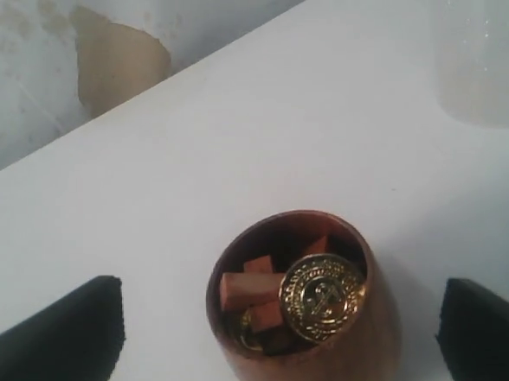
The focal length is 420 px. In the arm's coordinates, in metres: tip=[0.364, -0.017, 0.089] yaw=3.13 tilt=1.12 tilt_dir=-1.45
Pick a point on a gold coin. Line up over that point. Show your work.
Gold coin: pixel (322, 296)
Spot straight below the gripper: (305, 340)
Error right in the picture ≈ 0.006 m
Error up in the picture ≈ 0.018 m
Picture right, in the arm's axes = (cos(yaw), sin(yaw)) = (cos(3.13), sin(3.13)) = (-1.000, 0.012)
Picture up, in the arm's axes = (-sin(yaw), cos(yaw)) = (-0.012, -1.000)
Move = error right × picture right + error up × picture up = 0.006 × (-1.000, 0.012) + 0.018 × (-0.012, -1.000) = (-0.006, -0.018) m
Goal = tip + move = (0.364, -0.017) + (-0.006, -0.018) = (0.358, -0.035) m
Distance to move = √((-0.006)² + (-0.018)²) = 0.019 m
Lined up before the move (within 0.02 m)? 0.019 < 0.02, so yes
